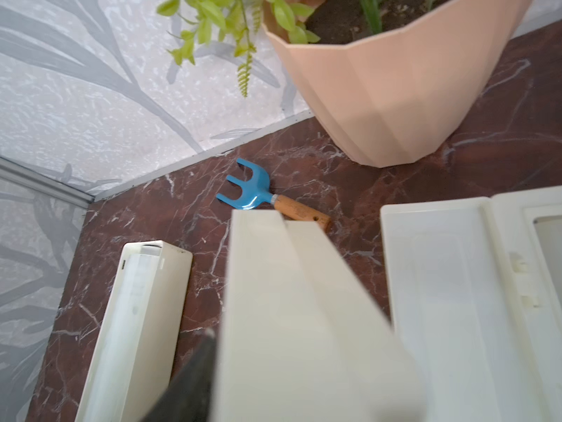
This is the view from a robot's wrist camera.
Query: How far does point (499,143) lie from the point of view of this shot? Answer in mm.
Result: Around 262 mm.
Query: Give me the range from the camera to point (61,333). Answer in mm.
Result: 458 mm.
Query: Range to point (457,399)? Answer in mm.
Result: Roughly 151 mm.
Query: Estimate, in the real 3D scene, the distance from point (457,399) to point (273,108). Answer in mm.
Result: The distance is about 401 mm.
